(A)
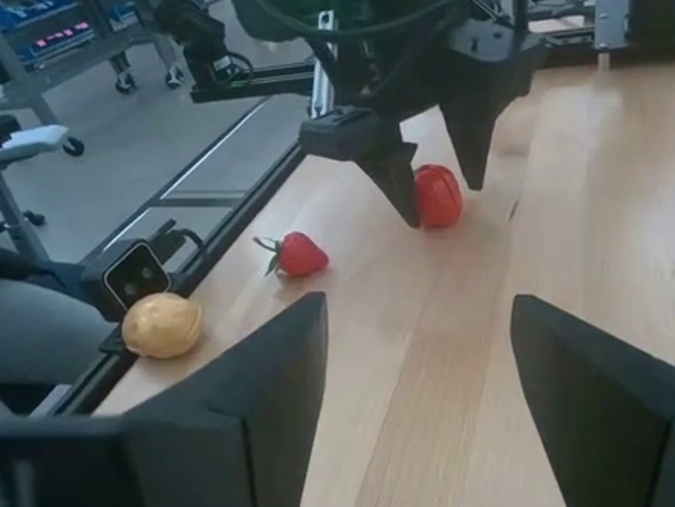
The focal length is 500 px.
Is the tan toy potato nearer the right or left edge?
Left.
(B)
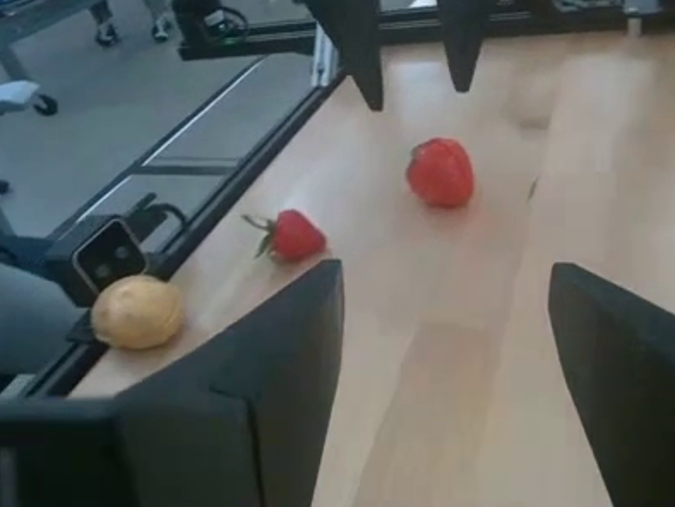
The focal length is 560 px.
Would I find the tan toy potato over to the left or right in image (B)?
Left.
